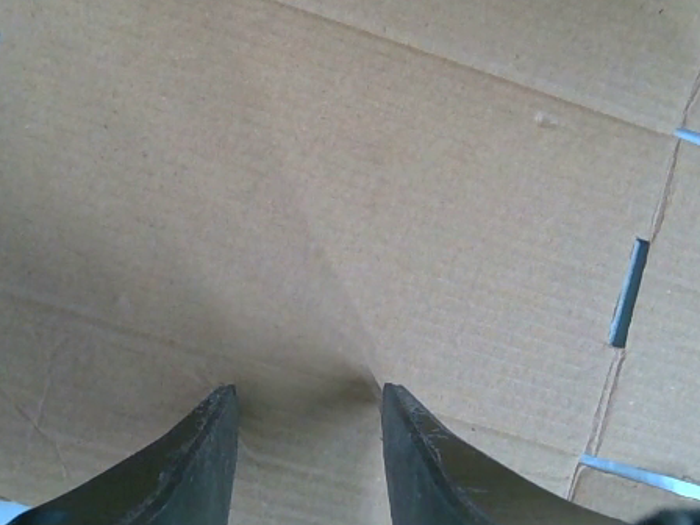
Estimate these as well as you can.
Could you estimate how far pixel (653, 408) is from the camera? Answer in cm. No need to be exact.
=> around 16 centimetres
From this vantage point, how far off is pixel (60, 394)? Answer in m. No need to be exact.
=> around 0.14 metres
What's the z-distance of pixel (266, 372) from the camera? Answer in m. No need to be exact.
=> around 0.15 metres
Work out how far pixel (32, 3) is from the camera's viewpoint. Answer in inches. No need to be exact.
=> around 6 inches
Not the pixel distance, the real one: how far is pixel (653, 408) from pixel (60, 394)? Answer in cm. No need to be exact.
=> around 15 centimetres
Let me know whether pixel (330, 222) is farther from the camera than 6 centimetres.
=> yes
